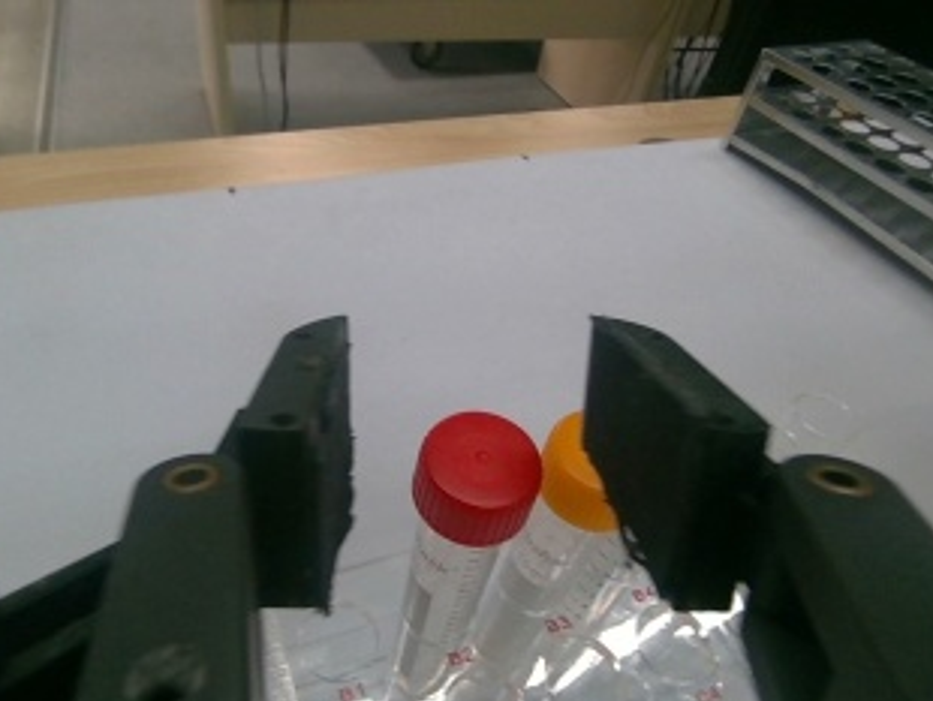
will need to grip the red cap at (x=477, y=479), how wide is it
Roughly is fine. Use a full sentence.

The estimated width of the red cap at (x=477, y=479) is 19 mm.

